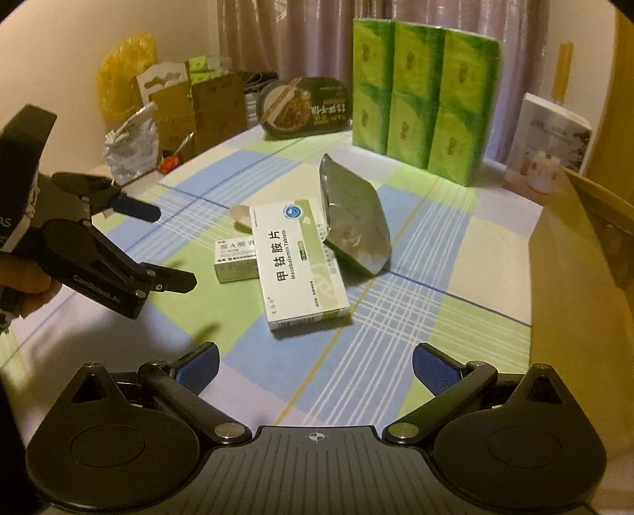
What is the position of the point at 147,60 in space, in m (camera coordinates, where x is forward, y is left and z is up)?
(1.001, 0.828, 1.057)

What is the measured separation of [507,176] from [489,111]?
0.14 m

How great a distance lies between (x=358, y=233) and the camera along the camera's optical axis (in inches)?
10.92

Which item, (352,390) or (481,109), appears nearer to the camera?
(352,390)

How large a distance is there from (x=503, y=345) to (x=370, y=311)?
0.448ft

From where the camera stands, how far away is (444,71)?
0.34 metres

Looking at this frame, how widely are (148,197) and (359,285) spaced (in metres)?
0.37

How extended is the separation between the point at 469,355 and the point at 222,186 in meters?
0.41

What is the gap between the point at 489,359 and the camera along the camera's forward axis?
0.23 meters

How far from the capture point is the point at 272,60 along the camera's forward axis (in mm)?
1400

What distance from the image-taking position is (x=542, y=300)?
9.43 inches

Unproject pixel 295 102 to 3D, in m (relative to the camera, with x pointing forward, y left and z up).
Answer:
(0.529, 0.040, 0.347)

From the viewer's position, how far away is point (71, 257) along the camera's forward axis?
5.09 inches

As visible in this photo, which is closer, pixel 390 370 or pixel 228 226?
pixel 390 370

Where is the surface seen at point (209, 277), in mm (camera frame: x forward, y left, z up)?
(302, 112, -3)

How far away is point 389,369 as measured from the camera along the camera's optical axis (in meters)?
0.23

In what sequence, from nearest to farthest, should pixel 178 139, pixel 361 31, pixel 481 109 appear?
pixel 481 109
pixel 361 31
pixel 178 139

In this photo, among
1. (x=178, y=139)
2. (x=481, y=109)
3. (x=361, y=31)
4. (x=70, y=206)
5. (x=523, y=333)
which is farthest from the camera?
(x=178, y=139)

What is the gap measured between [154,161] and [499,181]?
1.16m

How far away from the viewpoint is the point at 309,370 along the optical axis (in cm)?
22.9

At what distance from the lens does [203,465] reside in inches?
1.80

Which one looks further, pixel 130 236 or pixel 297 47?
pixel 297 47

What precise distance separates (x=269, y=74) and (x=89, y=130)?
103.3cm
